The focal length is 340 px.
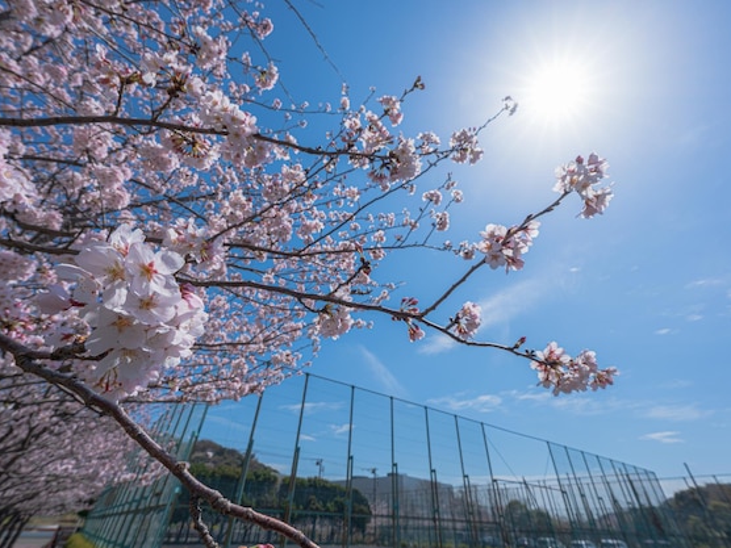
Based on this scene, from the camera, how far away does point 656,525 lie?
37.8 ft

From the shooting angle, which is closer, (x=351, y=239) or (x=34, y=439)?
(x=351, y=239)

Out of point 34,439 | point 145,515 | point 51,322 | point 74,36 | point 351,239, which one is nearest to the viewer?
point 51,322

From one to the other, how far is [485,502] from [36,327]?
10616mm

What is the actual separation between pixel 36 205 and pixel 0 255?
1.58 meters

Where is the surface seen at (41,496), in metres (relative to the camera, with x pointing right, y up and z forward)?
(-8.93, -6.13, 9.53)

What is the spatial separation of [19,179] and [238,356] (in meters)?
4.65

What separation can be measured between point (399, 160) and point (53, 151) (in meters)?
4.45

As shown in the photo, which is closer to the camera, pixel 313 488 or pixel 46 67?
pixel 46 67

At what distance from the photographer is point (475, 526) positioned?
339 inches

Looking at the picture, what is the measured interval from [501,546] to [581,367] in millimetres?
9792

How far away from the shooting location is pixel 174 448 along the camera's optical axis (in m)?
7.23

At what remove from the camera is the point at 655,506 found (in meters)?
12.2

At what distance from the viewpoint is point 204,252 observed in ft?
4.59

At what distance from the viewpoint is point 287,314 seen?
17.0ft

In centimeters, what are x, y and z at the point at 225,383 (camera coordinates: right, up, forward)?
(-213, -166, 524)

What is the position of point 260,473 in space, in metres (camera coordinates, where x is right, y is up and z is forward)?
(-1.88, -3.60, 6.18)

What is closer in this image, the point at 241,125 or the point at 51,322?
the point at 241,125

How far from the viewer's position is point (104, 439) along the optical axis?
363 inches

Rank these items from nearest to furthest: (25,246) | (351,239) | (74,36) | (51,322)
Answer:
(25,246) < (51,322) < (74,36) < (351,239)

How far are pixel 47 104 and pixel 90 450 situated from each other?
912cm

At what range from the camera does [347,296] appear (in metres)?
2.12

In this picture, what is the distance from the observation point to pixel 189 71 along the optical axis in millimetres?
1552
